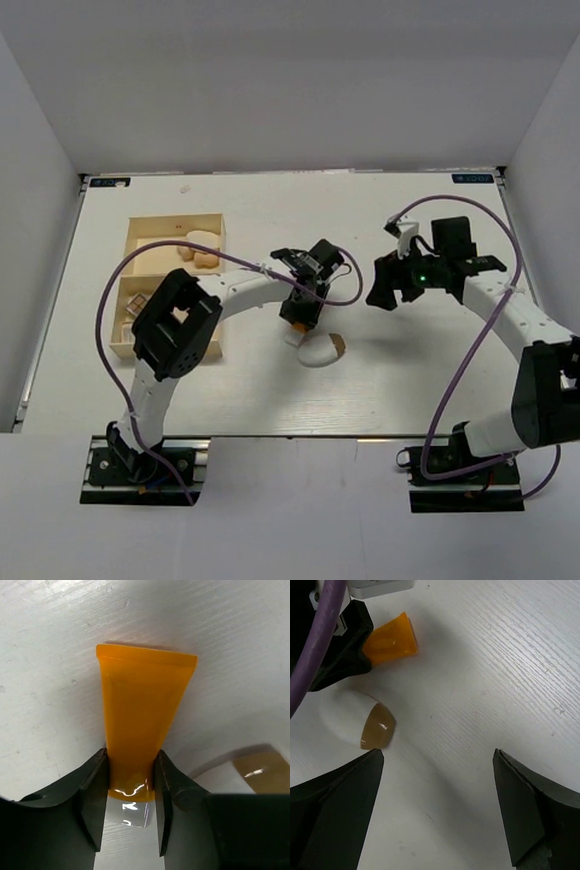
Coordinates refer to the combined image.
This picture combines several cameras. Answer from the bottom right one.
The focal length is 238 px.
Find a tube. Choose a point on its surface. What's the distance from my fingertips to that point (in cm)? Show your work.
Where the fingertips would meet: at (437, 755), depth ≈ 14.9 cm
Tube: at (392, 640), depth ≈ 25.3 cm
Ahead = object depth - fingertip depth = 25.3 - 14.9 = 10.4 cm
Right of the fingertips ≈ -5.3 cm
Down from the fingertips ≈ -11.1 cm
Total distance = √(ahead² + right² + down²) = √(10.4² + (-5.3)² + (-11.1)²) = 16.1 cm
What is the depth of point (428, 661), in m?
0.254
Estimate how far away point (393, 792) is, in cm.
27.8
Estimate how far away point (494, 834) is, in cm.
24.6
